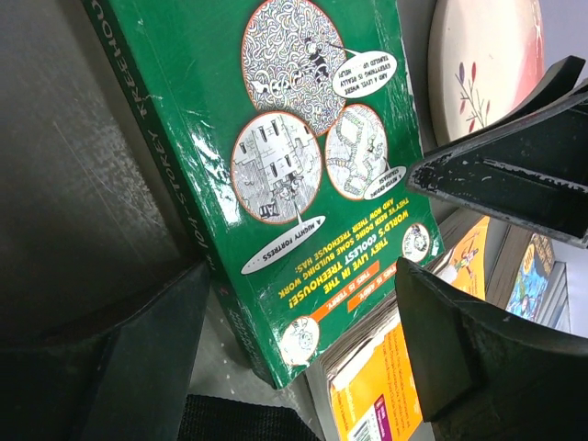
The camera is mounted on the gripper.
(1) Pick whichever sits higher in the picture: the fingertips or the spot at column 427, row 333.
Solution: the fingertips
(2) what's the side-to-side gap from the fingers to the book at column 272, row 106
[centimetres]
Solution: left: 1.1
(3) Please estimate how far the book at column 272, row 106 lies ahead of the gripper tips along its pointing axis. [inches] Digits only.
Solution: 1.6
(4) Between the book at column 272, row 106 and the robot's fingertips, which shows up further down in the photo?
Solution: the robot's fingertips
